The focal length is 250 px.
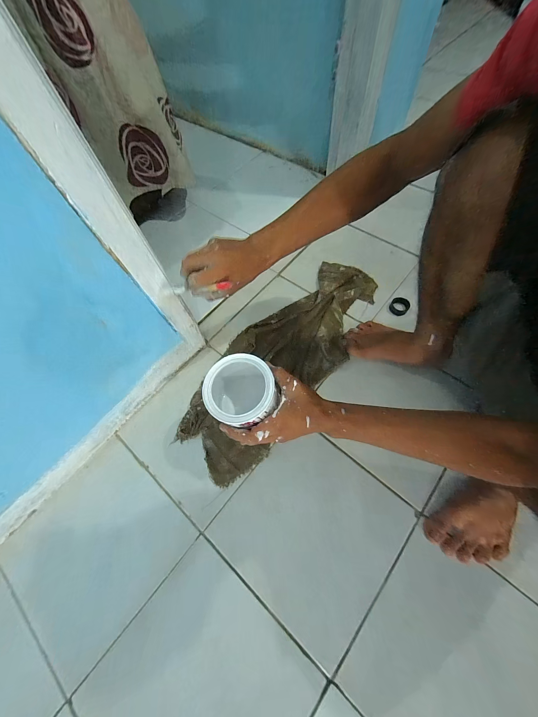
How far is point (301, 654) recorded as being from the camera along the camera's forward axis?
1.439ft

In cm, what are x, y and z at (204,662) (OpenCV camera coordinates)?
(-11.5, 53.9, 45.1)

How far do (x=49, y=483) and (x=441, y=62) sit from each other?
2.42 metres

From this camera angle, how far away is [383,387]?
61.9 cm

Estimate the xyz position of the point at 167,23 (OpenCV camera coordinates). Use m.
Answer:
(-0.346, -1.139, 0.865)

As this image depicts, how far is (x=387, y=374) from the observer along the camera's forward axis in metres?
0.62

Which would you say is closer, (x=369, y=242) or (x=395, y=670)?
(x=395, y=670)

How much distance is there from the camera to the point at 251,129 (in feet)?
3.31

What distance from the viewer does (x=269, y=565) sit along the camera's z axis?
0.47 m

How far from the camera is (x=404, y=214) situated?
2.505 ft

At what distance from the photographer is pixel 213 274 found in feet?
1.29

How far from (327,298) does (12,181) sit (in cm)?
60.5

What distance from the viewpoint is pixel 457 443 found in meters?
0.33

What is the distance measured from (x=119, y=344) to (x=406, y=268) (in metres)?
0.78

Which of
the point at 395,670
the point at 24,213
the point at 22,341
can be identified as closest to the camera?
the point at 24,213

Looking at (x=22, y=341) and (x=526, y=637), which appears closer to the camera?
(x=22, y=341)

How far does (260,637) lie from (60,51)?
1.22 m

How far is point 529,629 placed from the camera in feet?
1.41

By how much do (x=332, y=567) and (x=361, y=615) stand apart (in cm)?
7.4

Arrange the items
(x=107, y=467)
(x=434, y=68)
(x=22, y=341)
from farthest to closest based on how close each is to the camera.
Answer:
(x=434, y=68), (x=107, y=467), (x=22, y=341)

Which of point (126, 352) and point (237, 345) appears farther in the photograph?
point (237, 345)

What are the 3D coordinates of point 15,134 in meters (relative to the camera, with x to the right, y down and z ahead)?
(-0.242, -0.214, 0.244)

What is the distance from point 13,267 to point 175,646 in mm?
659
